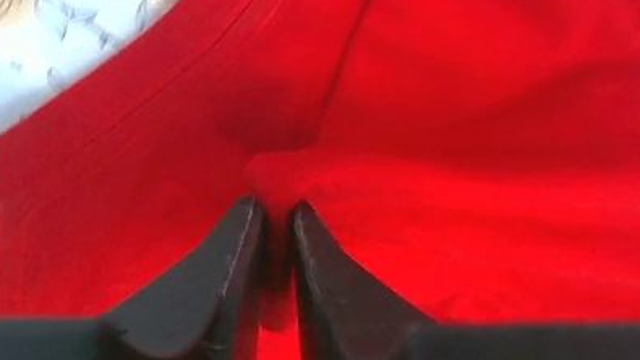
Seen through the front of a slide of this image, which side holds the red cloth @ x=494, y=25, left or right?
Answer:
right
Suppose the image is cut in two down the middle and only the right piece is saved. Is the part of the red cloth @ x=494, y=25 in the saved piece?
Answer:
yes
